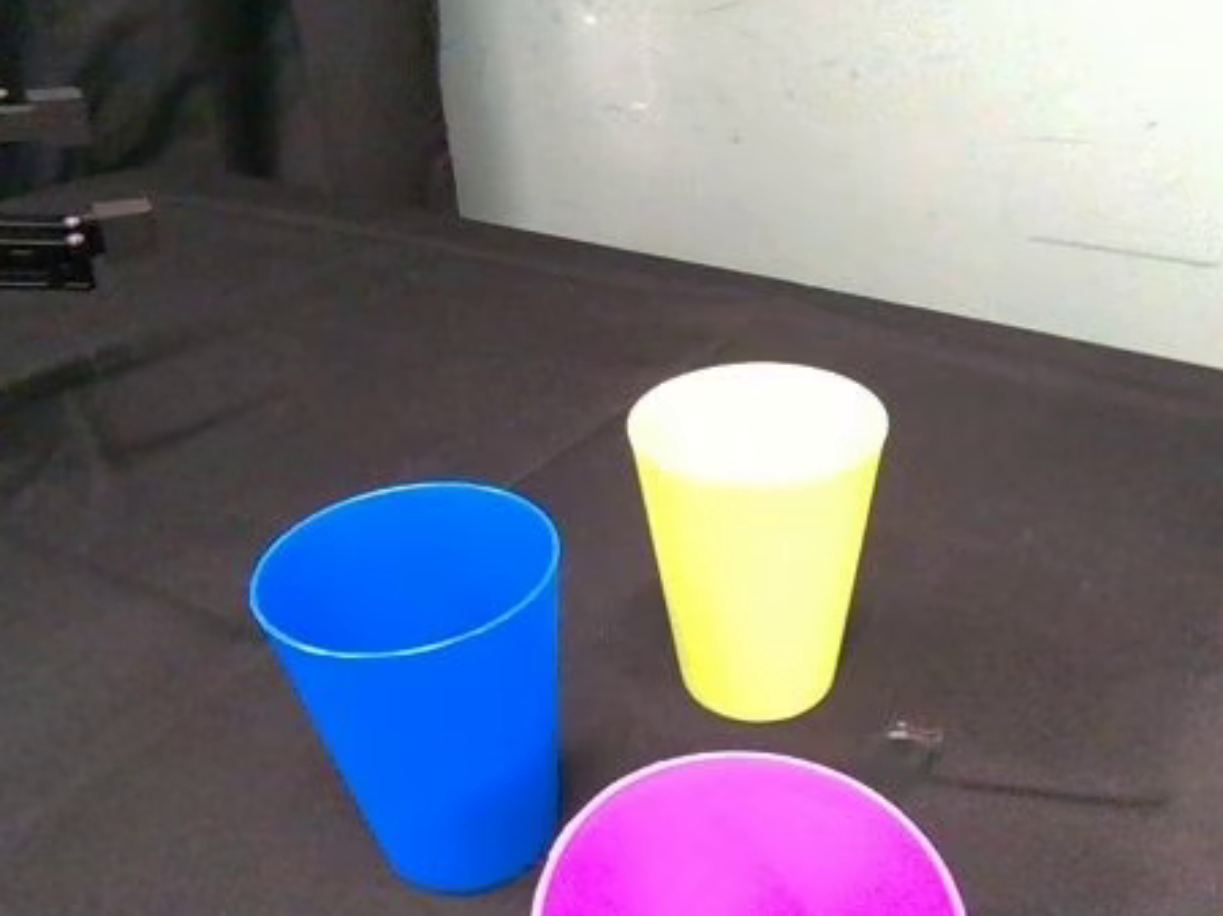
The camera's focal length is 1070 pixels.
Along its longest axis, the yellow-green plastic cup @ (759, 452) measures 3.7 inches.
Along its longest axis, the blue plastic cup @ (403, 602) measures 3.6 inches.
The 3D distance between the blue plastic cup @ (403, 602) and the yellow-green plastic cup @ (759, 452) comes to 4.1 inches.
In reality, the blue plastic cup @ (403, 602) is 2.1 inches wide.
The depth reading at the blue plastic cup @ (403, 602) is 10.2 inches.
